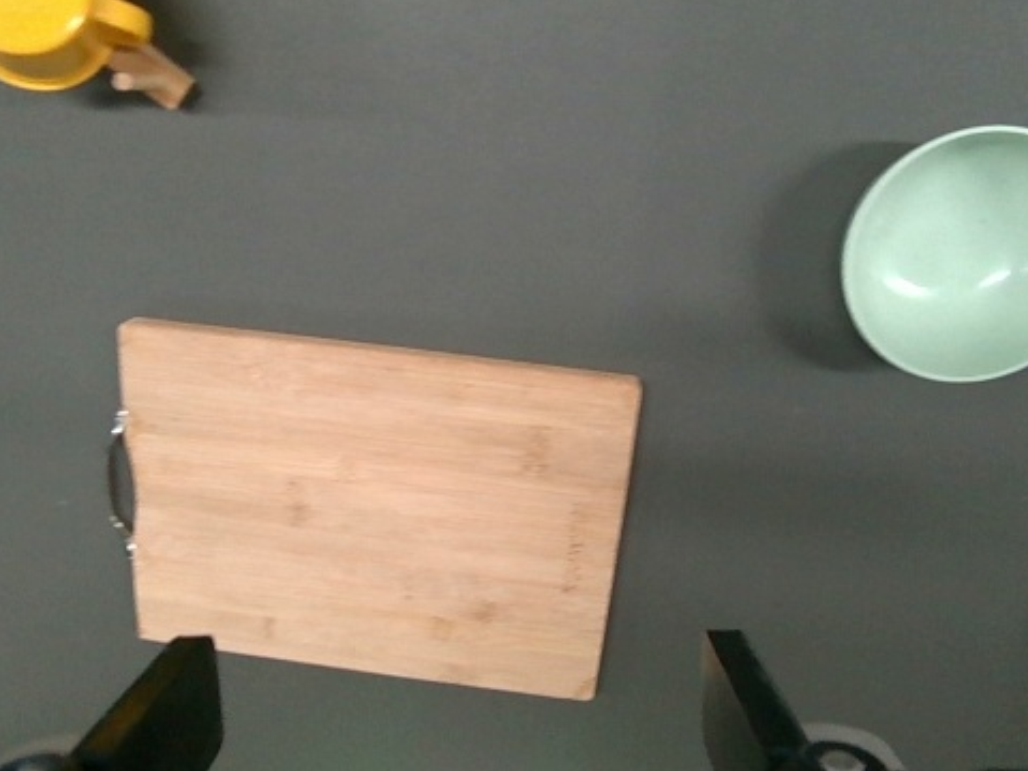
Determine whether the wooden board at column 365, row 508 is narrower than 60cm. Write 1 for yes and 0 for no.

1

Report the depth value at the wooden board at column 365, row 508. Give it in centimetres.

54.7cm.

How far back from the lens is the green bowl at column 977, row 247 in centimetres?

46.4cm.

